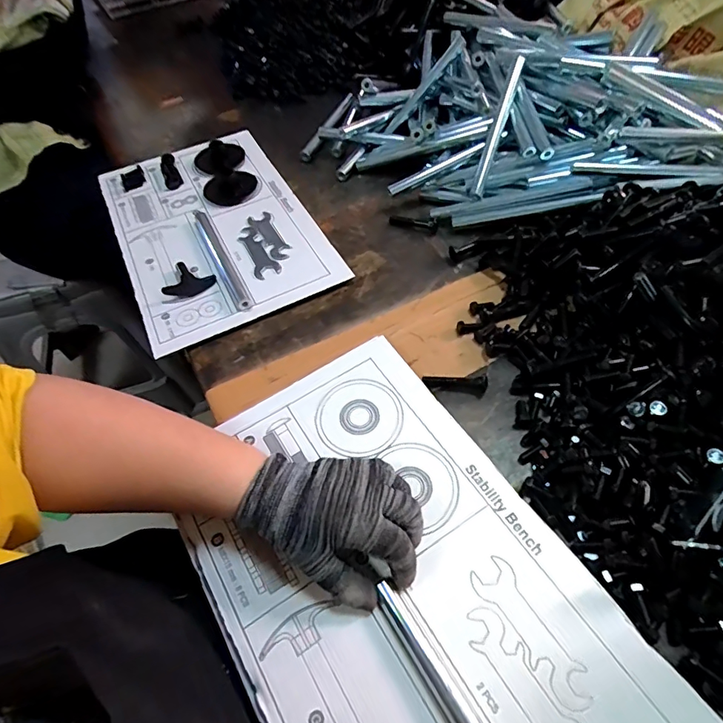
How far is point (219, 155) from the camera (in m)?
0.651
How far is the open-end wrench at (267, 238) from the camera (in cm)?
56.5
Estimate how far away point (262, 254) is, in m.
0.546
